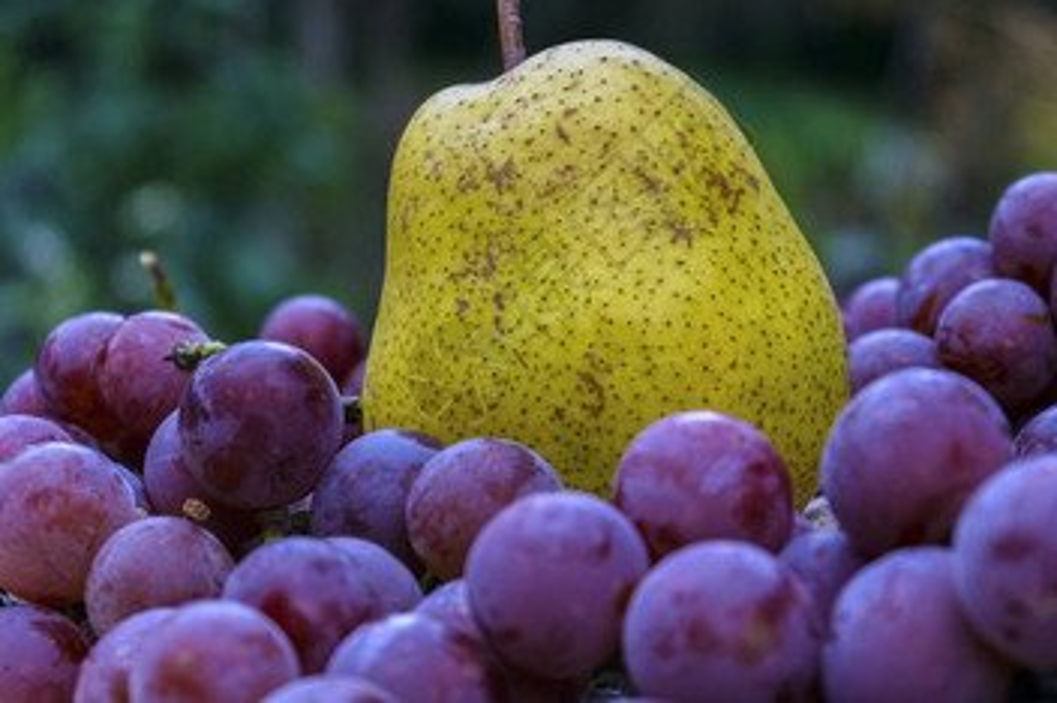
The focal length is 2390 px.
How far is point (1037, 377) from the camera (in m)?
0.353
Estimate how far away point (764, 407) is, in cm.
33.9
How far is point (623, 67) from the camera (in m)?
0.358
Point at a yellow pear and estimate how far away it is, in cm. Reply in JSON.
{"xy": [593, 265], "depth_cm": 33.9}
